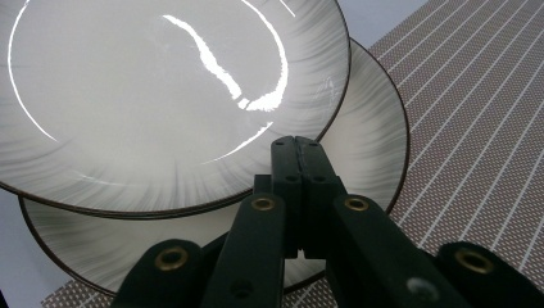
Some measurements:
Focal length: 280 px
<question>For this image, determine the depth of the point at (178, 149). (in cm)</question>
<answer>16.0</answer>
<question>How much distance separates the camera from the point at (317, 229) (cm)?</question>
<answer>7.9</answer>
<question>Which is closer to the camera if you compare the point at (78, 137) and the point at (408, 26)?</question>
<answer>point at (78, 137)</answer>
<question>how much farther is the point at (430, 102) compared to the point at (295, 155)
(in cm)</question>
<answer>8.9</answer>
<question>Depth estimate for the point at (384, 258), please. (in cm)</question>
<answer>5.3</answer>
